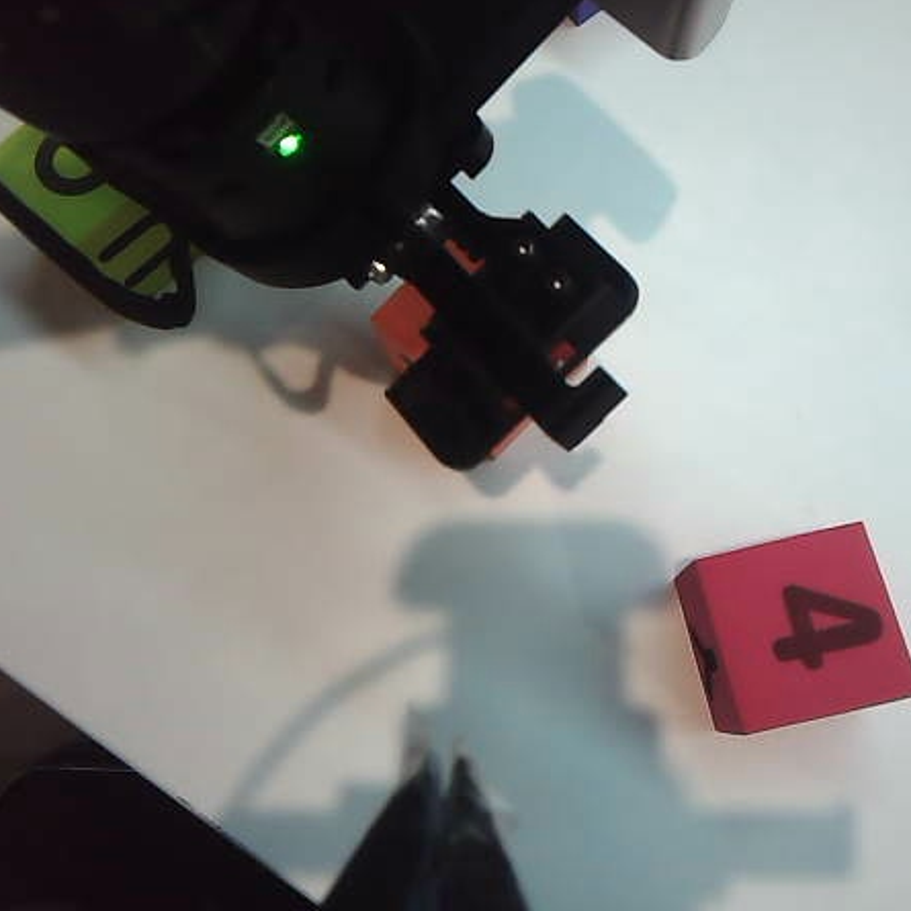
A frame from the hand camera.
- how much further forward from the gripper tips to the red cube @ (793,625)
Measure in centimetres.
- ~13.3 cm
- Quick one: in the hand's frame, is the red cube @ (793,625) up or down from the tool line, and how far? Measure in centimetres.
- 10.6 cm down
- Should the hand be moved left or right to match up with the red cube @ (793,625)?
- right
